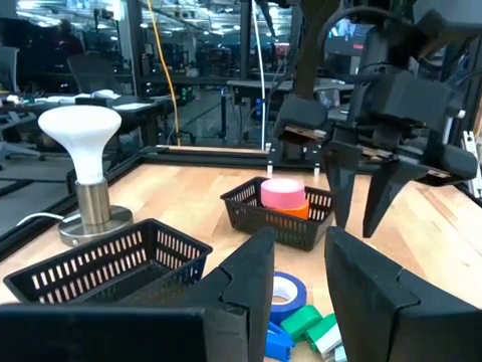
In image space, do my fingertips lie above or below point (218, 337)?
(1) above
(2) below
(1)
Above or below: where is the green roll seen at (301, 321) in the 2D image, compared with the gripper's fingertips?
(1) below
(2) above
(1)
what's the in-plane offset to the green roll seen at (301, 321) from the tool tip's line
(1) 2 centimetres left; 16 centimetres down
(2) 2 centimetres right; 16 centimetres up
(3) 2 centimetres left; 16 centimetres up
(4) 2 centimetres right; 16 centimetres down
(4)
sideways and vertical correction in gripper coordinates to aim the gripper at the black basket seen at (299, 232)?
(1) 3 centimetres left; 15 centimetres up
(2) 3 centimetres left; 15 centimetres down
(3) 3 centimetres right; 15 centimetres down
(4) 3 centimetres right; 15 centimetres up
(3)
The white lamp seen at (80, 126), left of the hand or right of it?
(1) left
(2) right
(1)
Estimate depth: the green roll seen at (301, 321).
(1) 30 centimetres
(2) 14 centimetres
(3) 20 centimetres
(1)
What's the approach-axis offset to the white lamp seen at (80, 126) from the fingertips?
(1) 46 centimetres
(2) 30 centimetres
(2)
